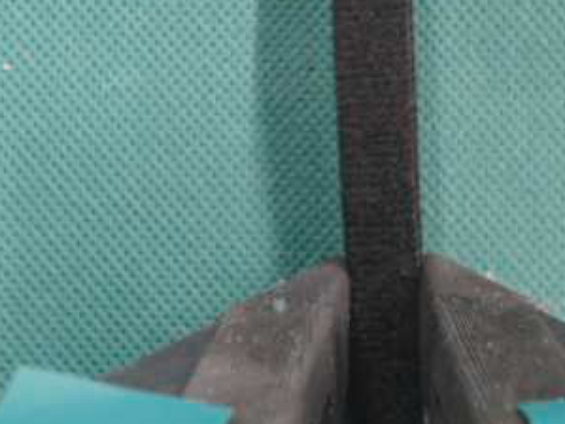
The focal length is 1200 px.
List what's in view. Dark strap, green fabric, grey gripper fingers, turquoise pieces
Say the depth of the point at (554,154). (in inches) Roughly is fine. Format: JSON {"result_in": 5}
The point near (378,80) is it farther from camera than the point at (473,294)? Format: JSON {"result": true}
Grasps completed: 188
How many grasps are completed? 188 grasps have been completed.
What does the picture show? A dark strap runs between two grey gripper fingers, over a green textured fabric surface.
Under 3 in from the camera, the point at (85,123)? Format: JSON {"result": false}
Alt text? Gripper fingers on either side of a dark strap above green dimpled fabric.
